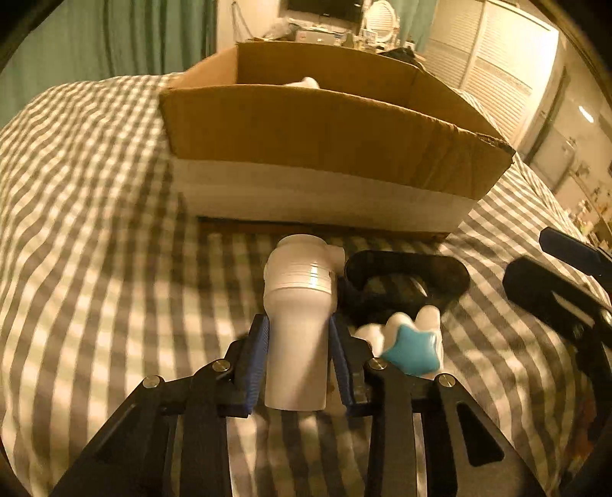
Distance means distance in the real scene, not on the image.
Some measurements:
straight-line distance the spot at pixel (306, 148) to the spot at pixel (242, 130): 3 cm
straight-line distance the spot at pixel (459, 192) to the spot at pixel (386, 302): 10 cm
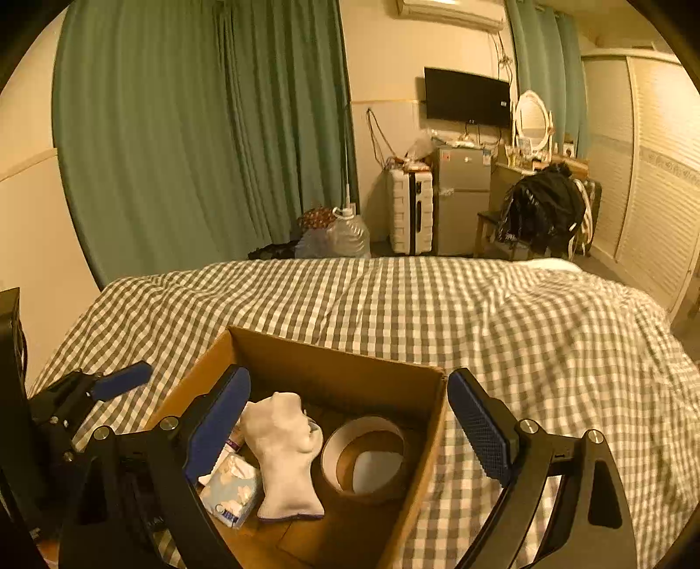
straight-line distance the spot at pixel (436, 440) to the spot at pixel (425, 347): 17 cm
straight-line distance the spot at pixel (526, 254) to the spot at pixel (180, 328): 149 cm
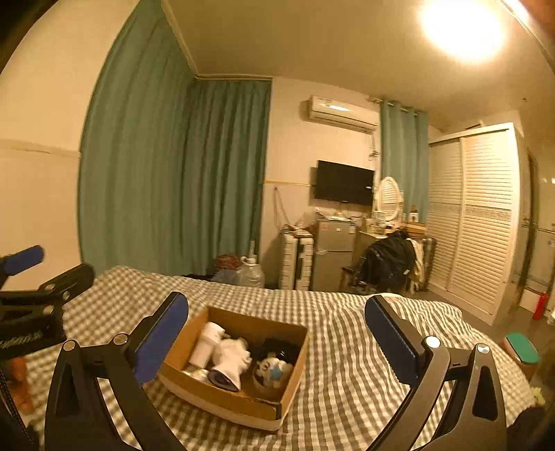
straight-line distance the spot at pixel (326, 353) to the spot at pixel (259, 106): 258 cm
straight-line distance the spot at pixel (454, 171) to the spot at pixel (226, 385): 299 cm
